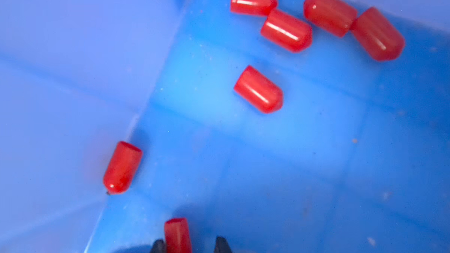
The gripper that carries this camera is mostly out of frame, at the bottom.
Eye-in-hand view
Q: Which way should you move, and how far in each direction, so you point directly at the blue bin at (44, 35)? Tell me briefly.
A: Just 37 millimetres to the left and 75 millimetres up.
